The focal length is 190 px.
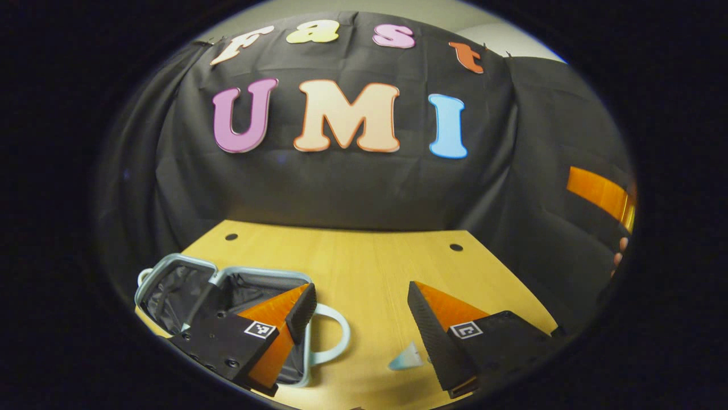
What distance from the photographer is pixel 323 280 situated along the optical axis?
42.4 cm

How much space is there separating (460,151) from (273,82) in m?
0.723

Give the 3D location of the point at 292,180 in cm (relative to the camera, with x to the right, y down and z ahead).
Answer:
(-25.1, -11.2, 59.9)

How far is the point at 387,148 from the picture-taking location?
0.572 metres

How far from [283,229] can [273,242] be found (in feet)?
0.344

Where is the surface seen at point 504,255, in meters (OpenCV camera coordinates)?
(0.656, 0.245, 0.631)

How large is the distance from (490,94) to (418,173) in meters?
0.572

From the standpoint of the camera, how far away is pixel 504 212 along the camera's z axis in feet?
2.003

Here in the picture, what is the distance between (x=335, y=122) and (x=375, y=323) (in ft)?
2.042

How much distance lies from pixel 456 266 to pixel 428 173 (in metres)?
0.374

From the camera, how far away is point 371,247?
0.585m

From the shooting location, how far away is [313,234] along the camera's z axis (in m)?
0.646

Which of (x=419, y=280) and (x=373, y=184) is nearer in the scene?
(x=419, y=280)

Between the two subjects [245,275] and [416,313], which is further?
[245,275]

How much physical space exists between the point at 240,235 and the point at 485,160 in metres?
1.027

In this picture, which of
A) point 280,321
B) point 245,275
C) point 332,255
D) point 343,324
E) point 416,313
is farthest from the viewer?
point 332,255

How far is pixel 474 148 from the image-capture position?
1.918 feet

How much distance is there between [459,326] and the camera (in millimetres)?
65

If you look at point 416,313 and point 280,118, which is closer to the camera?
point 416,313

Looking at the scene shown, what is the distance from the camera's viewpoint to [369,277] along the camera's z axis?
0.446 metres

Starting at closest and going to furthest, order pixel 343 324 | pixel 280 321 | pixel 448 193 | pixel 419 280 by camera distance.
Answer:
pixel 280 321 → pixel 343 324 → pixel 419 280 → pixel 448 193

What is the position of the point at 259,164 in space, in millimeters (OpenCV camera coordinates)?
(-373, -180, 558)

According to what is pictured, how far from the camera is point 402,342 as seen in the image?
0.824ft
